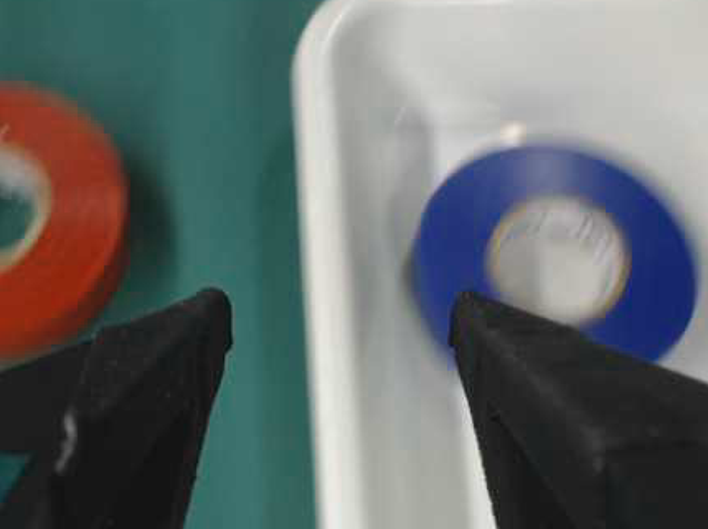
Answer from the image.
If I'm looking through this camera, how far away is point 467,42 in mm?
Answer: About 297 mm.
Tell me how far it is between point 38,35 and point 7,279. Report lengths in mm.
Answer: Approximately 87 mm.
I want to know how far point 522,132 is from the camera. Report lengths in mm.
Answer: Somewhere near 318 mm.
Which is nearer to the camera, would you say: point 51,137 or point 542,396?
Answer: Closer: point 542,396
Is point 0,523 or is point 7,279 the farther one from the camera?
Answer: The farther one is point 7,279.
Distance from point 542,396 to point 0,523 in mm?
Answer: Looks like 57 mm.
